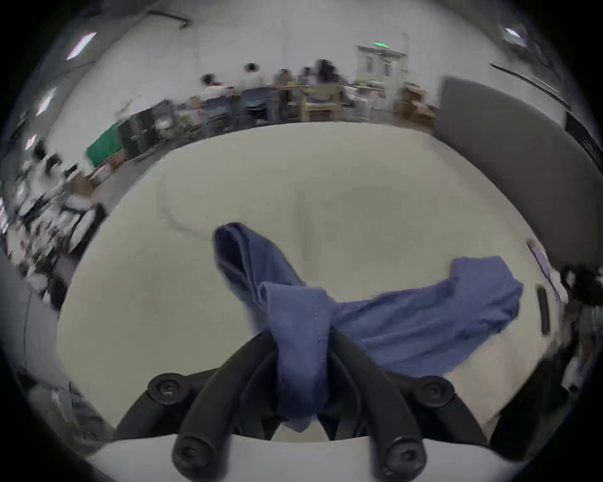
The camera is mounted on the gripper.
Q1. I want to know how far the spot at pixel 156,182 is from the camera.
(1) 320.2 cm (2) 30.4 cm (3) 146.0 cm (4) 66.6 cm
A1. 4

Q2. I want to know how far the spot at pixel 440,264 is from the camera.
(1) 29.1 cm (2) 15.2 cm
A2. 1

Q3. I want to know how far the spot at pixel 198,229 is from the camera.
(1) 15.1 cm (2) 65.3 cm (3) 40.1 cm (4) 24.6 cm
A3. 3

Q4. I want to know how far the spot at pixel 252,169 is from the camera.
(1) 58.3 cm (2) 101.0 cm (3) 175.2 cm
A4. 1

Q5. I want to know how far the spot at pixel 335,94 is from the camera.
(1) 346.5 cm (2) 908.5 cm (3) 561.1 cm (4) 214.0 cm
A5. 4

